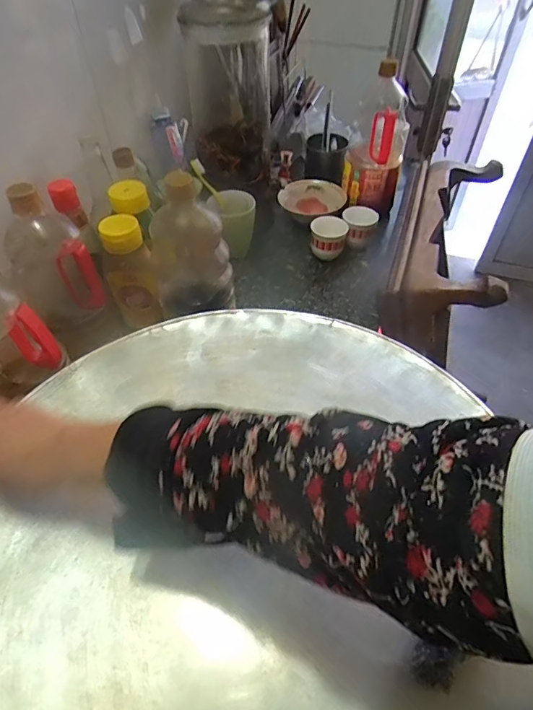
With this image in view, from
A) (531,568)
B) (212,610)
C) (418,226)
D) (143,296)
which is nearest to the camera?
(531,568)

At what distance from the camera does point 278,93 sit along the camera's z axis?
1.068 metres

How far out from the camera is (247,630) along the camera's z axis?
1.164 ft

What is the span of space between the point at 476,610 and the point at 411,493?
0.161 feet

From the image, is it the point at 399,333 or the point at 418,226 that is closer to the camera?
the point at 399,333

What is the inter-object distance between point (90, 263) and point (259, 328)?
23.8 centimetres

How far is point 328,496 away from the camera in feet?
0.719

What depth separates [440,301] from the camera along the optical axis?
2.371 feet

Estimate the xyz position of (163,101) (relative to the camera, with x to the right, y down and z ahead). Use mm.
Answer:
(-208, -514, 888)

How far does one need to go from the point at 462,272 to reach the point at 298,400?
244.4cm

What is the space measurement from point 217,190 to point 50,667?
0.773 m

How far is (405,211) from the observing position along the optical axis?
2.942 ft

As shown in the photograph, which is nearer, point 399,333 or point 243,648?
point 243,648

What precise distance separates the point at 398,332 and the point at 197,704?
613 millimetres

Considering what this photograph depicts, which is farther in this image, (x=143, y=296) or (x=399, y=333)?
(x=399, y=333)

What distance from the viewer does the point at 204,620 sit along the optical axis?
14.24 inches

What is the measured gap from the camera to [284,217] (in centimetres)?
98.7

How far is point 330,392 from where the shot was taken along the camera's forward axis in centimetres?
51.2

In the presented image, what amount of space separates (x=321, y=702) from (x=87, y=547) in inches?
9.16

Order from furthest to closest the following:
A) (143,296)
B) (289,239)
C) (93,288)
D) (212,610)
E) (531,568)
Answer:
(289,239)
(143,296)
(93,288)
(212,610)
(531,568)

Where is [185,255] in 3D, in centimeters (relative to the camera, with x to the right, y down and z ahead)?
(-11.4, -14.1, 61.9)

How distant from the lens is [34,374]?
556 millimetres

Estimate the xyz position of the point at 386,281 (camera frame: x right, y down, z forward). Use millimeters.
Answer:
(202, -125, 737)
